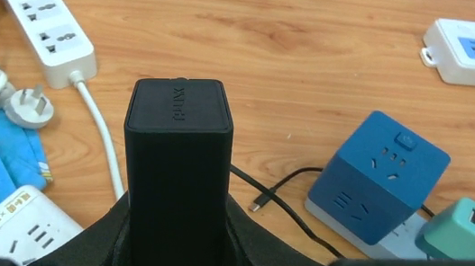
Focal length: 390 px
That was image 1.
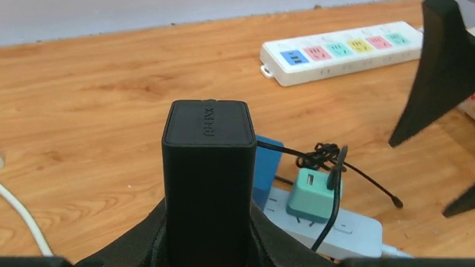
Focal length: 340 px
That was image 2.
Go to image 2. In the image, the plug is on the right.
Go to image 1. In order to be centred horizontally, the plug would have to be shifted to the right.
